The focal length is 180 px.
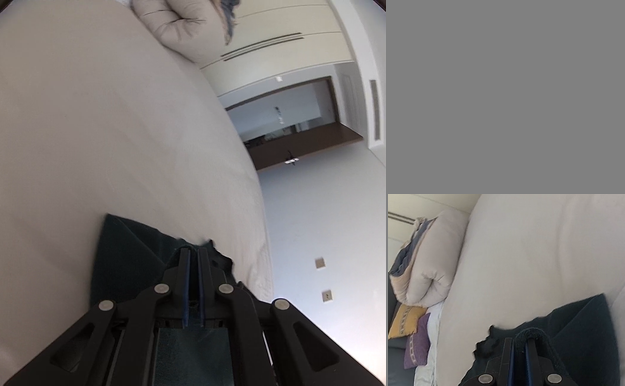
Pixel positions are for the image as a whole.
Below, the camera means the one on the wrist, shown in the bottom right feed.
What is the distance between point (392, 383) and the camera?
1.380 meters

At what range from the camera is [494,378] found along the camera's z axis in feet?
0.265

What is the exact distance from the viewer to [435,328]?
51.46 inches

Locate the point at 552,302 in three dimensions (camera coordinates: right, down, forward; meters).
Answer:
(0.086, 0.022, 0.330)

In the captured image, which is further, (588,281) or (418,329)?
(418,329)

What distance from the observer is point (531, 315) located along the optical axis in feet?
1.251

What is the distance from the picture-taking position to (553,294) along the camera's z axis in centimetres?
33.5

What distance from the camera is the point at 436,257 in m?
1.152

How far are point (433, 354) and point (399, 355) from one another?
679mm

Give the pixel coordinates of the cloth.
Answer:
[584,339]

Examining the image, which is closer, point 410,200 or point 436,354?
point 436,354

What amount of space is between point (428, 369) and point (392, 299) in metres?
1.156

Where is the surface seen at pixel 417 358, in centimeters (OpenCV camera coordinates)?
(-74.2, 54.6, 128.0)

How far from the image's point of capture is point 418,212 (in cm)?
220.0

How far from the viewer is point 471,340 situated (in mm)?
645

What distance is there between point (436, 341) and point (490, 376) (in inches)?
52.54

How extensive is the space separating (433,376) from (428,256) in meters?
0.826
